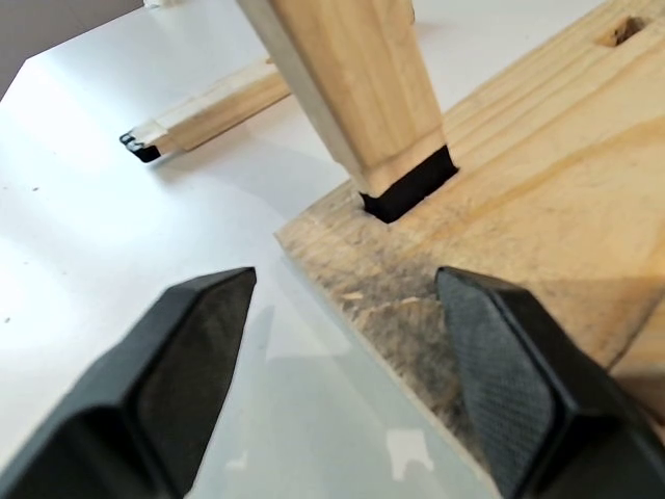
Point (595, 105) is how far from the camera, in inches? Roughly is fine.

5 in

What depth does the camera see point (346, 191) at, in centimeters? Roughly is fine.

14 cm

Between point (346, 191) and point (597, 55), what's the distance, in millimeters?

141 mm

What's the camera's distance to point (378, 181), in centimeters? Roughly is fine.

12 cm

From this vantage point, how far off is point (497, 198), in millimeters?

116 mm

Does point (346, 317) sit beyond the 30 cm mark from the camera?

no

